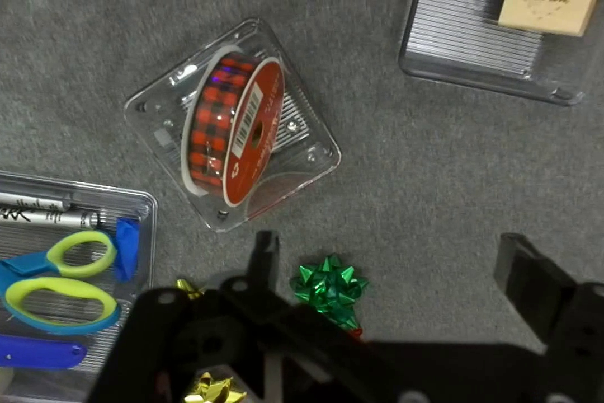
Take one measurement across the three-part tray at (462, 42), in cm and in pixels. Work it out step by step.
Real size ≈ 15.3 cm
Edge pixels: (400, 52), (601, 52)
Size in pixels = 601 - 400 = 201 px
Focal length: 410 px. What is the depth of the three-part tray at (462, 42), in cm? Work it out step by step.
Distance from the camera = focal length × real size / size in pixels = 410 × 15.3 / 201 = 31.2 cm
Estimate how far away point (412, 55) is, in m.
0.309
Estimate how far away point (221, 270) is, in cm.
36.7
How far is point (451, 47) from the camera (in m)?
0.306
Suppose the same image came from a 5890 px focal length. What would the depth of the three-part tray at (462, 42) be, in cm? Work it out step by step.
Distance from the camera = focal length × real size / size in pixels = 5890 × 15.3 / 201 = 448.3 cm
